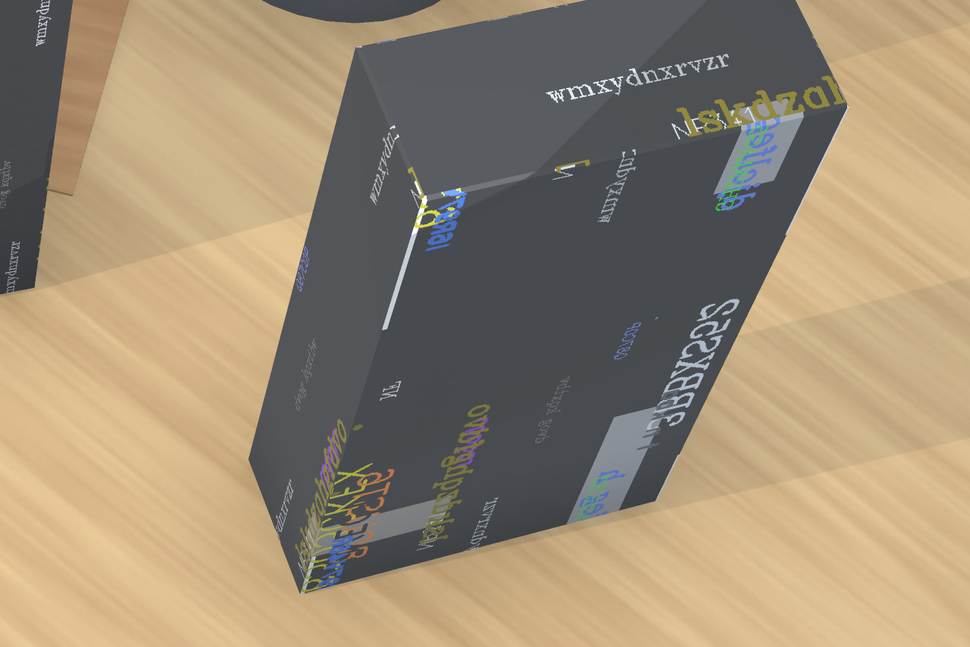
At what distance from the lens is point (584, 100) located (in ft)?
2.160

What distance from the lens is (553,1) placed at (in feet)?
2.923

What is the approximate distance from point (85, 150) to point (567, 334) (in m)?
0.178

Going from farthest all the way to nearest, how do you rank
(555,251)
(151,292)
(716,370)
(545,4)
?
1. (545,4)
2. (151,292)
3. (716,370)
4. (555,251)

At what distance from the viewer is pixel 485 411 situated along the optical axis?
2.405 ft

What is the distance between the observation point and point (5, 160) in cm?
75.8

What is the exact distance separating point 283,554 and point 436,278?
0.142 meters

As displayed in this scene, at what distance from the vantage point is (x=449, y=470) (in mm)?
753

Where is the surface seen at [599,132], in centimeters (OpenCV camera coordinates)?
(2.3, -3.8, 65.5)

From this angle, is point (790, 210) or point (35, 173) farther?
point (35, 173)

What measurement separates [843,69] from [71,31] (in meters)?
0.210

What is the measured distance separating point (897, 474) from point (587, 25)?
0.210 m

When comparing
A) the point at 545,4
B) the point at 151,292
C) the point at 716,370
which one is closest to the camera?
the point at 716,370

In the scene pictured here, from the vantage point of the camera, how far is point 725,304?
73.1 centimetres

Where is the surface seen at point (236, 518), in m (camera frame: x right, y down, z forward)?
(-0.060, 0.047, 0.792)

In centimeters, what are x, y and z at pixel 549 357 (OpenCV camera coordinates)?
(1.4, 0.7, 72.1)

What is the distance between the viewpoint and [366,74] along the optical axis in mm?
653

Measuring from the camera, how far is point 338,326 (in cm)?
70.7

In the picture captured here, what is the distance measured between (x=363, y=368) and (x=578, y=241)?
0.056 m

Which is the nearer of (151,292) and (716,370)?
(716,370)

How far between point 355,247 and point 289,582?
129mm

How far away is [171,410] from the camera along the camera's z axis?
0.804m
